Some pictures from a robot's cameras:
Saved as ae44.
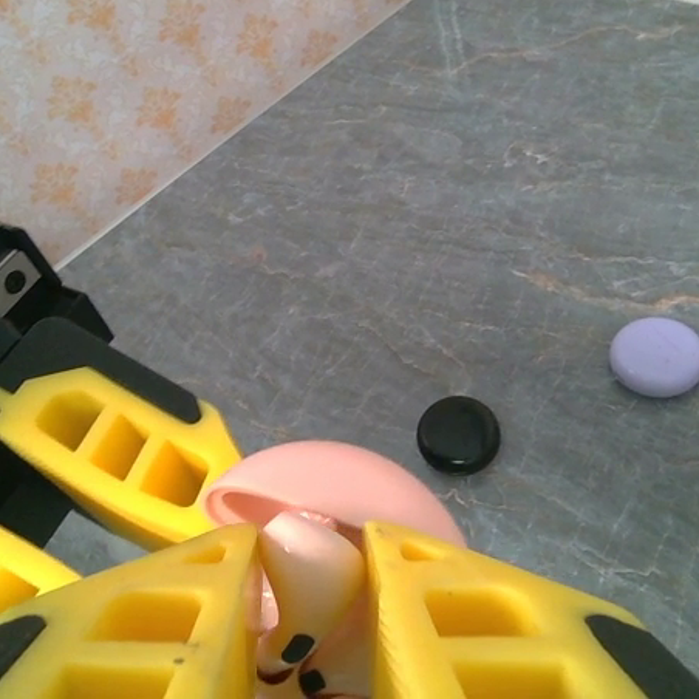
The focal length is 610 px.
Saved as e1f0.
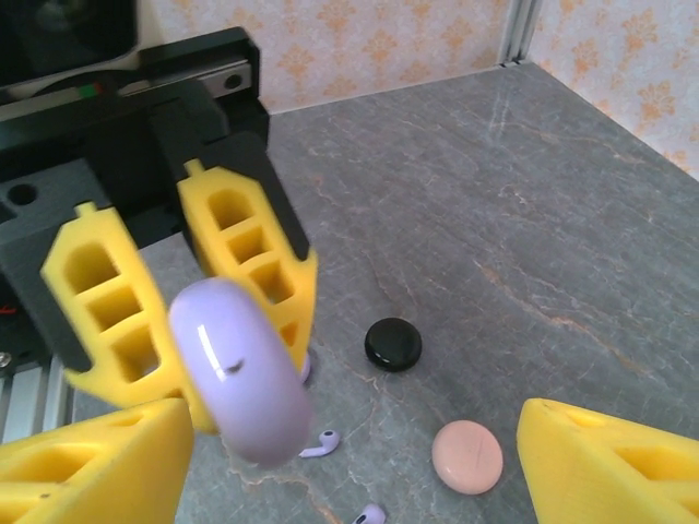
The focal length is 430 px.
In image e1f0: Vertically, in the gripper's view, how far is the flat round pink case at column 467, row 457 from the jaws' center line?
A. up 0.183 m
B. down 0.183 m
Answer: B
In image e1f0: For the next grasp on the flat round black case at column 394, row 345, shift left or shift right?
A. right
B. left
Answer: A
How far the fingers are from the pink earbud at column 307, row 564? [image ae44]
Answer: 0.009 m
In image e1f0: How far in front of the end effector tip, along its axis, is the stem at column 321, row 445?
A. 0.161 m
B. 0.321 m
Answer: A
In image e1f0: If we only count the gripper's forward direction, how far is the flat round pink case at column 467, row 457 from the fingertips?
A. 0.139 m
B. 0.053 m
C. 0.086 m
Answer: A
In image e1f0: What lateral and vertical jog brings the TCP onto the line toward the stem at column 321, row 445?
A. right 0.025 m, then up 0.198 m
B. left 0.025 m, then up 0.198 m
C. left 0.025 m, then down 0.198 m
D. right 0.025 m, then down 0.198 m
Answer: C
